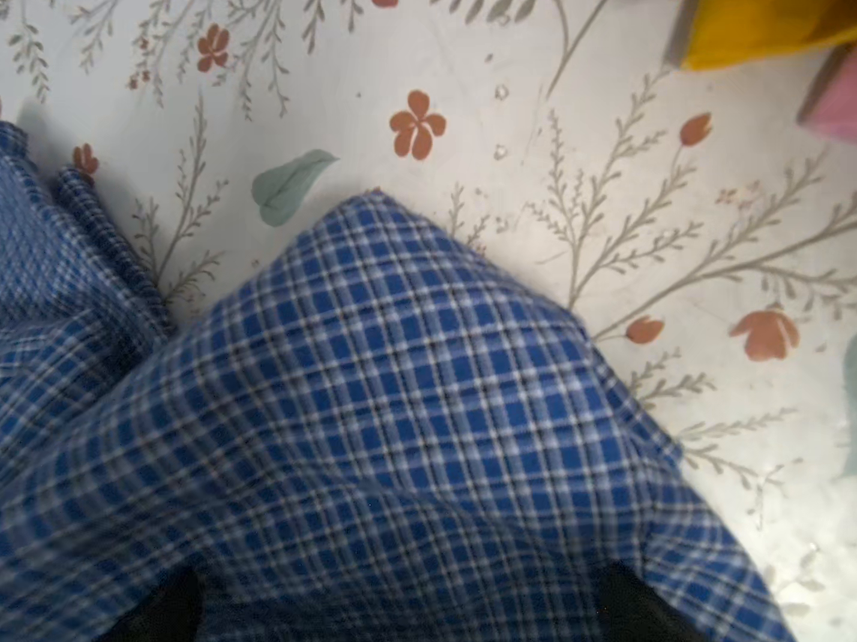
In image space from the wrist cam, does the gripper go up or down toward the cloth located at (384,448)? up
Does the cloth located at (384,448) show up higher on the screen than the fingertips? yes
